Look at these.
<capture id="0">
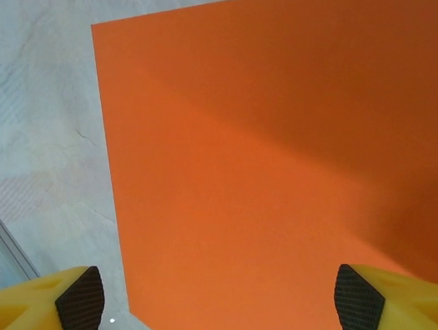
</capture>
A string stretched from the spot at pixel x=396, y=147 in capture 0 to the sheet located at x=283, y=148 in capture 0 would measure 37 mm.
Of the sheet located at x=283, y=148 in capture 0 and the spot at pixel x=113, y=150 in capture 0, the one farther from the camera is the spot at pixel x=113, y=150 in capture 0.
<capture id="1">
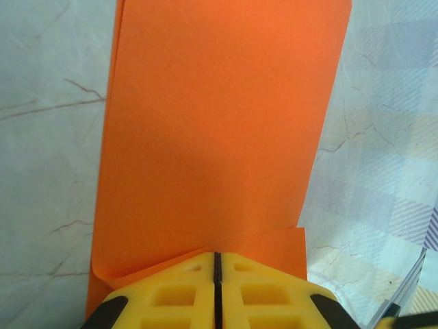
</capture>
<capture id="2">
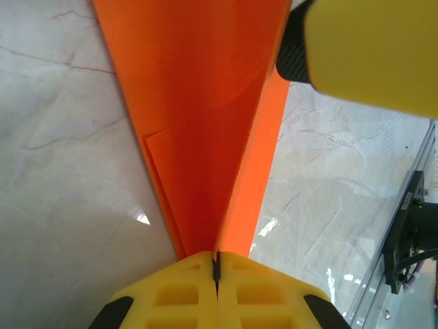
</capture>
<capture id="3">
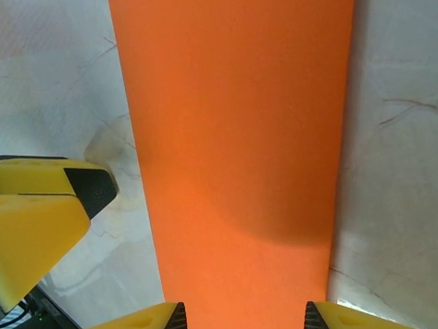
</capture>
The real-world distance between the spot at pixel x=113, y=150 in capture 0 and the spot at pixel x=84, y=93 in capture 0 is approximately 41 mm.
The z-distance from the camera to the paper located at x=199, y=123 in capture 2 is 83 mm.
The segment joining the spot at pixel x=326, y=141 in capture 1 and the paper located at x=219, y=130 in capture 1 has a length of 74 mm.
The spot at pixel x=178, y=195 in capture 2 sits 84 mm from the camera.
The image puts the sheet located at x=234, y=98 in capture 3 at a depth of 104 mm.
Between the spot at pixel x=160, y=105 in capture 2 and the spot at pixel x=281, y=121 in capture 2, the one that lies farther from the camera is the spot at pixel x=281, y=121 in capture 2.
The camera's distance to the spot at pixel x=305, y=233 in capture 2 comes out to 154 mm.
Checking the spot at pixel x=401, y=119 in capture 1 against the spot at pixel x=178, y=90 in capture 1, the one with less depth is the spot at pixel x=178, y=90 in capture 1.
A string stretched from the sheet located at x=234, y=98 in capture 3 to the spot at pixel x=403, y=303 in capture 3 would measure 70 mm.
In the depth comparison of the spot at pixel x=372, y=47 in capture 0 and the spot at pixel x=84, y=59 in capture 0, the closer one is the spot at pixel x=372, y=47 in capture 0.
